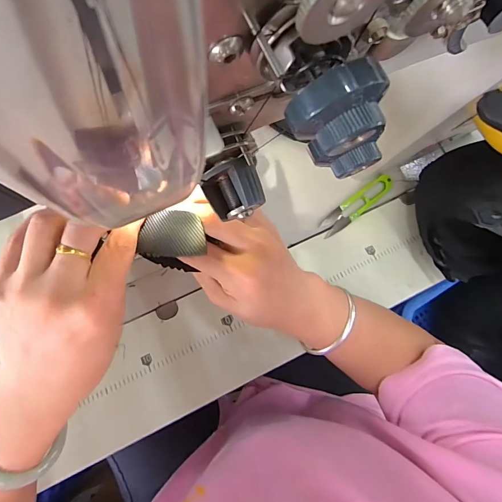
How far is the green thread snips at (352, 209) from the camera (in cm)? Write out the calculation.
Edges: (327, 227), (391, 178)
Actual size ≈ 10.6 cm
Size in the image = √((391 - 327)² + (227 - 178)²) = 81 px
Focal length ≈ 350 px
Depth = focal length · actual size / size in the image = 350 · 10.6 / 81 = 45.8 cm
